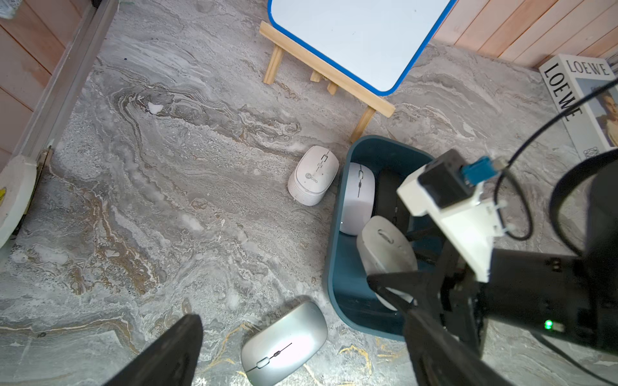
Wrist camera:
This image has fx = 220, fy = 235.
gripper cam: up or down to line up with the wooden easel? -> up
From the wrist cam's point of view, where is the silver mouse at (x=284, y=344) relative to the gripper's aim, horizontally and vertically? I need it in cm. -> 2.5 to the left, 18.0 down
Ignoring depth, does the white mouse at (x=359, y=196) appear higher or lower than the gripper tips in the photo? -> higher
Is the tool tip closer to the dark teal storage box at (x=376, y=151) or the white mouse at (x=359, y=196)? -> white mouse
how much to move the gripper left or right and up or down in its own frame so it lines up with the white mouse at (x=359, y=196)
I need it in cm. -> 7.9 to the right, 5.5 down
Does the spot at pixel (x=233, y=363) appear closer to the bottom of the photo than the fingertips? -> yes
